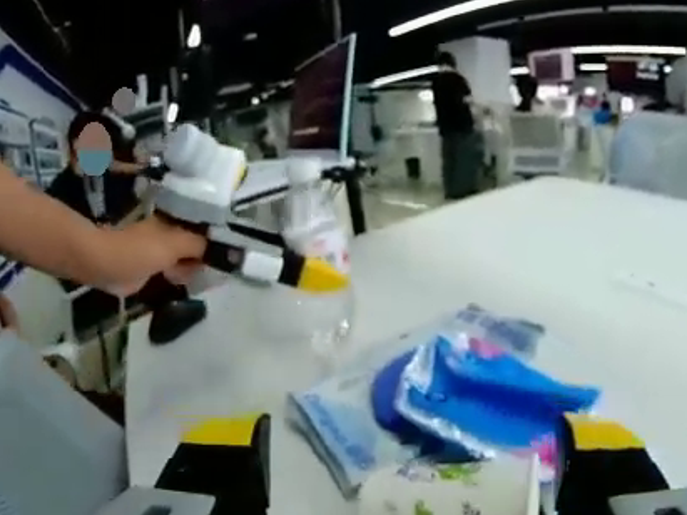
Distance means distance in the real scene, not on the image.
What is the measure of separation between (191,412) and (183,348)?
13.1 centimetres

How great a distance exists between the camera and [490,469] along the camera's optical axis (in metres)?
0.130

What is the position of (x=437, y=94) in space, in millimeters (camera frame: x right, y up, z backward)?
(925, 1727, -3359)

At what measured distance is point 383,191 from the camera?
15.509ft

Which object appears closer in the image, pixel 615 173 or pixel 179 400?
pixel 179 400

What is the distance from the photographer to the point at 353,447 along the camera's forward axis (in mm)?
232

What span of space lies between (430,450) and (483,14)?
236.33 inches

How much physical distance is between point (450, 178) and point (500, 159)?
23.34 inches

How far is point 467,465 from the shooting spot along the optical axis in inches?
5.60

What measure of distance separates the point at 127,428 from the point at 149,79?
521.8 centimetres

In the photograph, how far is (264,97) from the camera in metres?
4.894

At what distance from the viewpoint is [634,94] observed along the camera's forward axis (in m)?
2.102

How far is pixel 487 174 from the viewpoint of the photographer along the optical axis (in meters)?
3.512

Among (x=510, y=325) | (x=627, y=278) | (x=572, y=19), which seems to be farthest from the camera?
(x=572, y=19)

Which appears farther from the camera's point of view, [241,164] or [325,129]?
[325,129]

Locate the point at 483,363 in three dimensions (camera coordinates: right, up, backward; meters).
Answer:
(0.110, -0.086, -0.259)

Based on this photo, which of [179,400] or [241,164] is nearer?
[241,164]

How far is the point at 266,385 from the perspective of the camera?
1.078 feet

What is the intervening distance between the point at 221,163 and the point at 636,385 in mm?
398

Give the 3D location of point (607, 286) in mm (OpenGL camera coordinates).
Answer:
(329, -37, -356)

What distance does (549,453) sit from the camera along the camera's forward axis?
16.7 centimetres

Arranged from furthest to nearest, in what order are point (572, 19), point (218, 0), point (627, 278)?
point (572, 19)
point (218, 0)
point (627, 278)

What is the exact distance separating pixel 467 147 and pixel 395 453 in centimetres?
363.9
